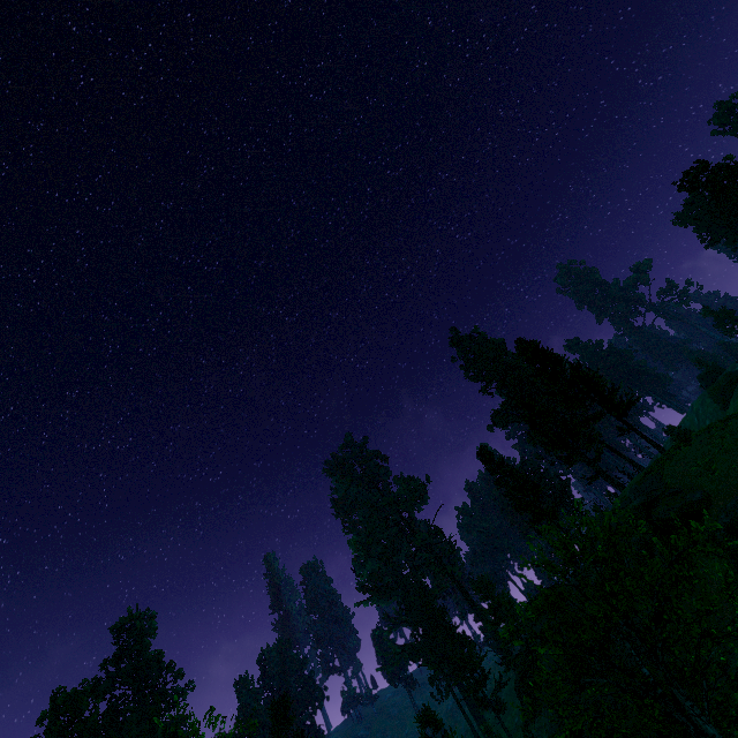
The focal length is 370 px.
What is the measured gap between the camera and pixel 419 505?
7950cm

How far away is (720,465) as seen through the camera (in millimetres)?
22891

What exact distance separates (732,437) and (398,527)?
64.7 m

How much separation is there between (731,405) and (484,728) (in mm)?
59110

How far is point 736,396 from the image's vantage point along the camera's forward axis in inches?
2227

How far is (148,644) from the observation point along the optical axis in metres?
75.1

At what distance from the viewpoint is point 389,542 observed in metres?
76.1

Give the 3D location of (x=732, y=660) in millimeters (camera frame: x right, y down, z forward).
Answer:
(18224, 14585, 18484)

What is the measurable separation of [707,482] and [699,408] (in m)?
63.0

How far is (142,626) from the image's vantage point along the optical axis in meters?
75.1

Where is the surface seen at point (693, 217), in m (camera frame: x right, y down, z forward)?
(61.74, -28.84, 70.19)

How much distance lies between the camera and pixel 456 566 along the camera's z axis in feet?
222

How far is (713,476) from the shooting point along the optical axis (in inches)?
895

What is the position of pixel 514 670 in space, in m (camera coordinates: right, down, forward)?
(23.94, 49.49, 60.56)

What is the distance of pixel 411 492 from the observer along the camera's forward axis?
74.1m
